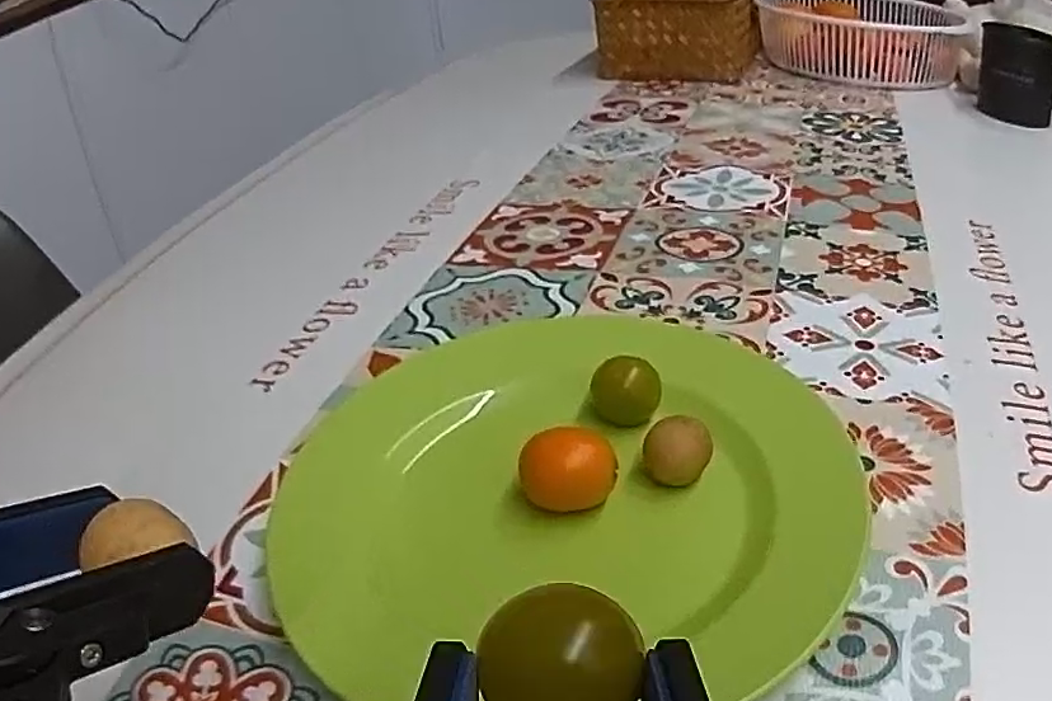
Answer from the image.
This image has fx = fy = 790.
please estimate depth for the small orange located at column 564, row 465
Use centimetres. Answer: 27.5 cm
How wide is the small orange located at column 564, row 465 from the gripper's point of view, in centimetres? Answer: 3.5 cm
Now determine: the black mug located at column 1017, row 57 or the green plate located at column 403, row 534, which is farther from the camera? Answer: the black mug
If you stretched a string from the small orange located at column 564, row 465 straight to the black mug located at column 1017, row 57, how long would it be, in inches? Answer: 26.3 in
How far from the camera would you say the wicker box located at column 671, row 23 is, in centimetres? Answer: 71.6 cm
